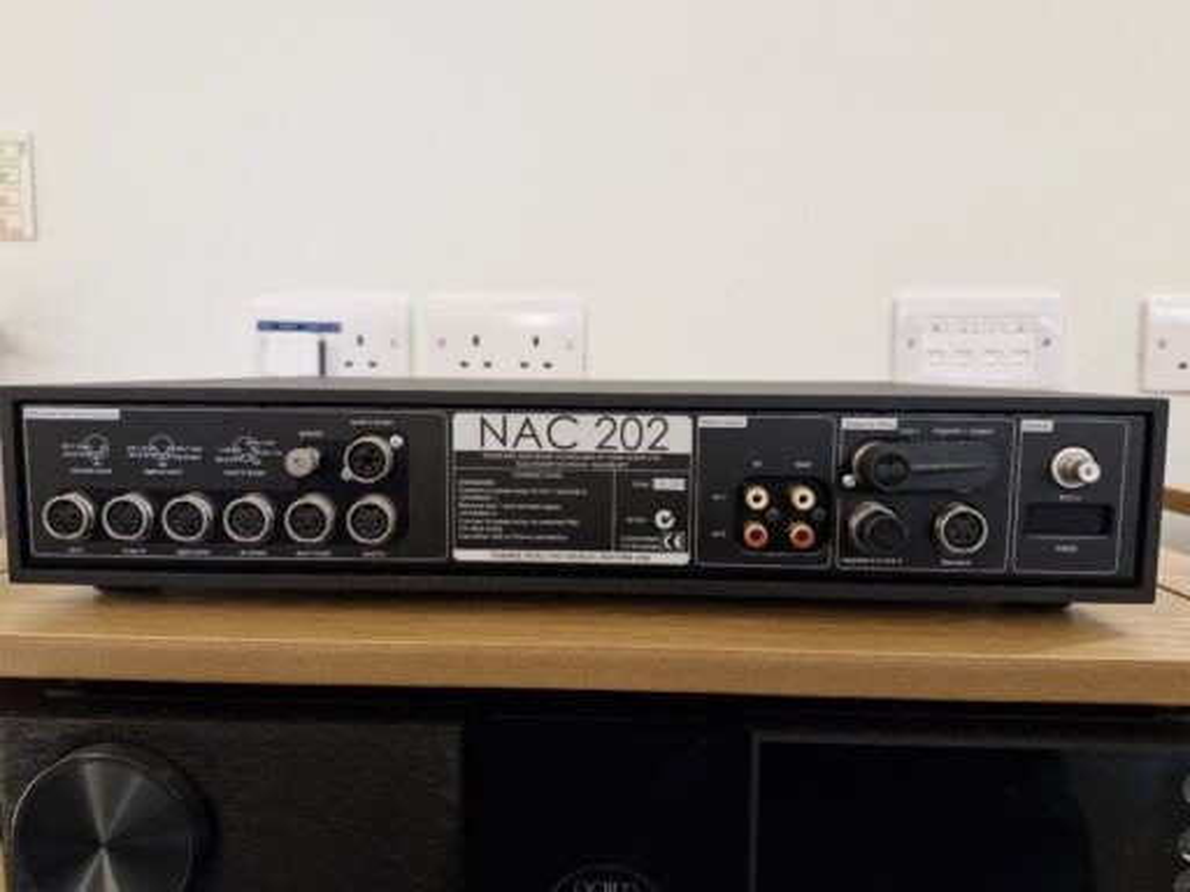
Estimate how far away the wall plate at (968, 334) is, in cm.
71.7
